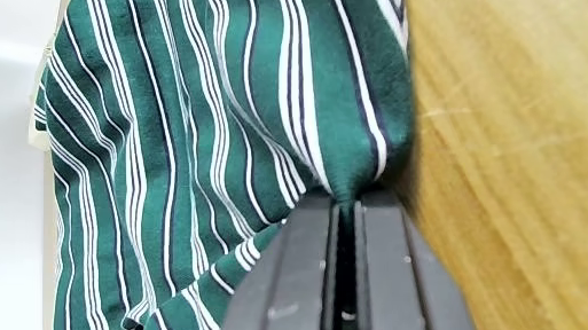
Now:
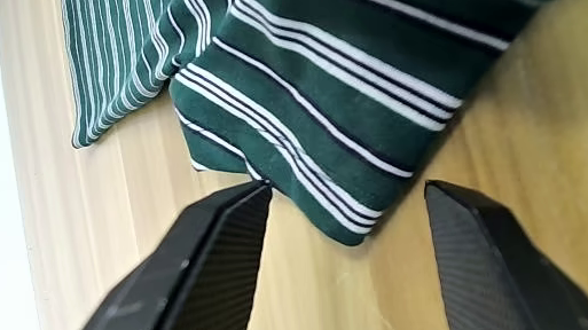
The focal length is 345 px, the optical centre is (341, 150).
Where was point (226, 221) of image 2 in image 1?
on the gripper
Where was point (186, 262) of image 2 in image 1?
on the gripper
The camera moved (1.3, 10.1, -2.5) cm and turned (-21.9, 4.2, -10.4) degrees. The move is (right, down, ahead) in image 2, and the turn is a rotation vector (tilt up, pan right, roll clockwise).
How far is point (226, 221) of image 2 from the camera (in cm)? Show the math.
In image 1: it moves with the camera, so can't triangulate
Depth ≈ 7.1 cm
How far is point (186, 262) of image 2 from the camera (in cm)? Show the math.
In image 1: it moves with the camera, so can't triangulate
Depth ≈ 6.0 cm
